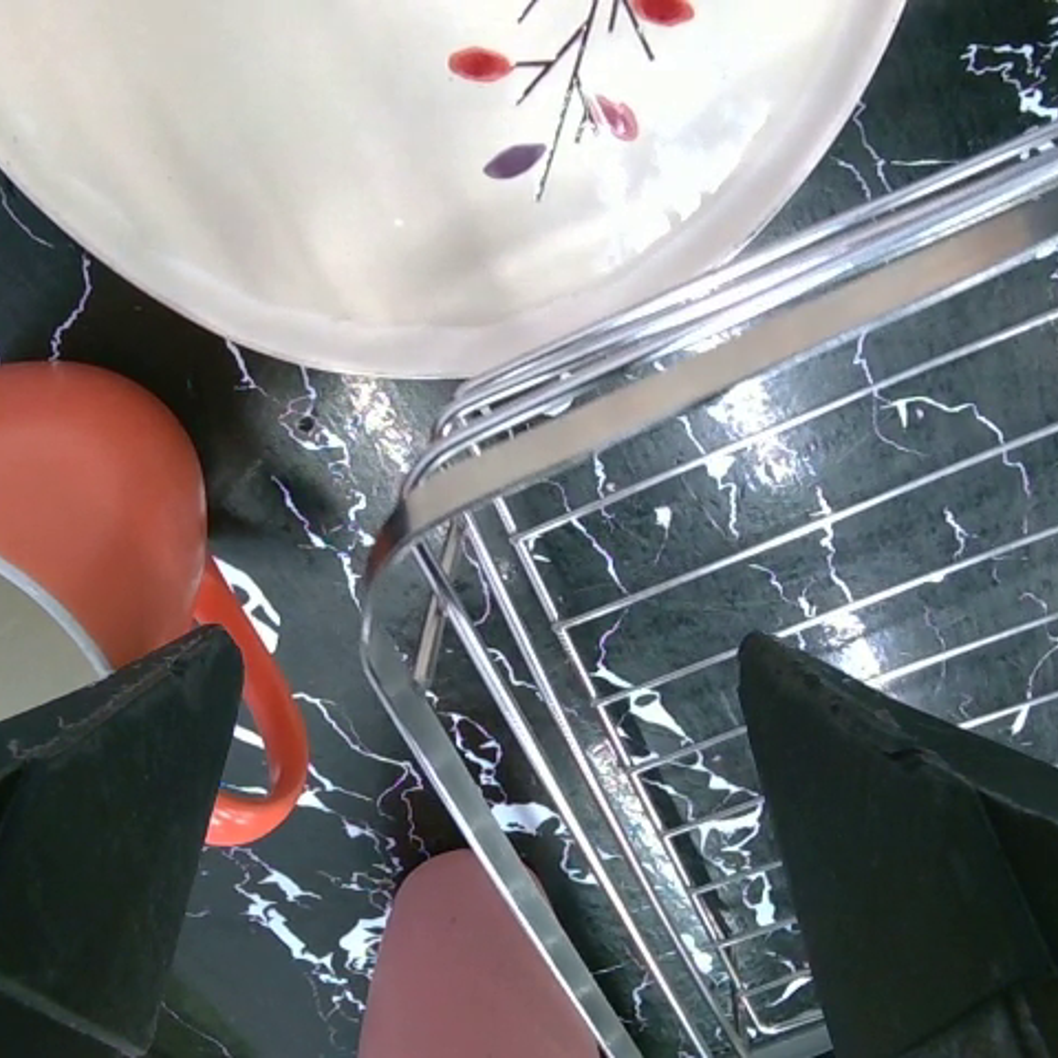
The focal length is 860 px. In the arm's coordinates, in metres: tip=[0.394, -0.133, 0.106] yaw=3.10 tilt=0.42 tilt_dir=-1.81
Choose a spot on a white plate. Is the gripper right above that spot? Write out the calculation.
White plate: pixel (336, 177)
Where the gripper would land: (467, 457)
Gap right in the picture ≈ -0.029 m
Gap up in the picture ≈ 0.071 m
Picture right, in the arm's axes = (cos(yaw), sin(yaw)) = (cos(3.10), sin(3.10)) = (-0.999, 0.042)
Picture up, in the arm's axes = (-sin(yaw), cos(yaw)) = (-0.042, -0.999)
Move = gap right × picture right + gap up × picture up = -0.029 × (-0.999, 0.042) + 0.071 × (-0.042, -0.999) = (0.026, -0.072) m
New position = tip + move = (0.394, -0.133) + (0.026, -0.072) = (0.420, -0.205) m
Distance to move = √(0.026² + (-0.072)²) = 0.077 m
Lined up (within 0.02 m)? 0.077 ≥ 0.02, so no
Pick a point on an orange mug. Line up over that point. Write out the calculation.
Orange mug: pixel (3, 519)
Where the gripper would land: (467, 457)
Gap right in the picture ≈ -0.075 m
Gap up in the picture ≈ 0.027 m (measured in the arm's xy plane; from this camera angle, the point appears below the landing spot)
Picture right, in the arm's axes = (cos(yaw), sin(yaw)) = (cos(3.10), sin(3.10)) = (-0.999, 0.042)
Picture up, in the arm's axes = (-sin(yaw), cos(yaw)) = (-0.042, -0.999)
Move = gap right × picture right + gap up × picture up = -0.075 × (-0.999, 0.042) + 0.027 × (-0.042, -0.999) = (0.074, -0.030) m
New position = tip + move = (0.394, -0.133) + (0.074, -0.030) = (0.468, -0.163) m
Distance to move = √(0.074² + (-0.030)²) = 0.080 m
Lined up before the move (within 0.02 m)? 0.080 ≥ 0.02, so no
